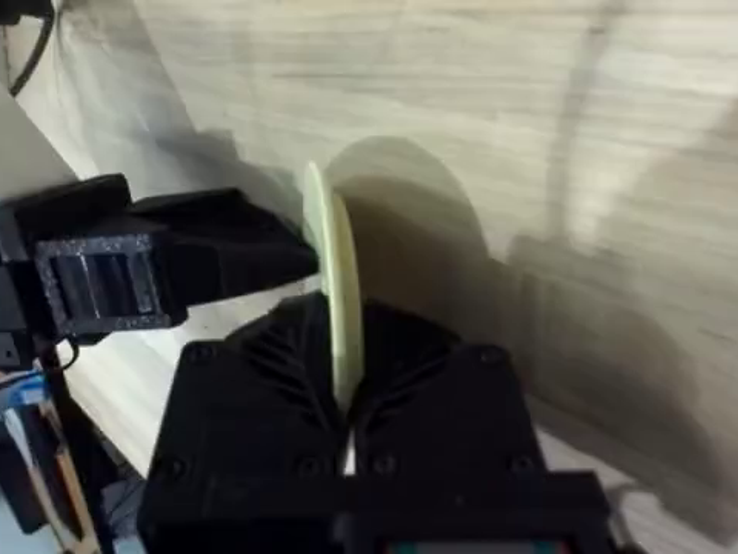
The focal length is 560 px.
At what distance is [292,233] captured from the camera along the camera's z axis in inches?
10.06

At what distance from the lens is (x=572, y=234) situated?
167mm

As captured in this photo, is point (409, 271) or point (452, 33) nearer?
point (452, 33)

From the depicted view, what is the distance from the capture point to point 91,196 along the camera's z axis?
24.4 centimetres

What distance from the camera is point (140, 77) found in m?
0.305

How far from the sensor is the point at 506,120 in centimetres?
16.7

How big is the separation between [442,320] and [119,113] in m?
0.249

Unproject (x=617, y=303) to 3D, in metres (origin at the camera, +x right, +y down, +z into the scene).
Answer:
(0.071, 0.008, 0.165)

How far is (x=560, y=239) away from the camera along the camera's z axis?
0.170 metres

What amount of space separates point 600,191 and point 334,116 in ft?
0.338

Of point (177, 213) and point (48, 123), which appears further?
point (48, 123)

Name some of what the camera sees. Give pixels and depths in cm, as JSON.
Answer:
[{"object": "cream plate", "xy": [337, 300], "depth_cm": 16.3}]

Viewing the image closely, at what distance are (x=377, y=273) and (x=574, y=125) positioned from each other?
100mm

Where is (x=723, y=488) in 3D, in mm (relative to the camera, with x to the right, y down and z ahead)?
(99, 60, 164)

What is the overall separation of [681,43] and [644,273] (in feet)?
0.191

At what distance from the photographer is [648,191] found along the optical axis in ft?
0.487

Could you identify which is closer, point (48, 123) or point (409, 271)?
point (409, 271)

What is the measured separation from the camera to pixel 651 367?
165mm
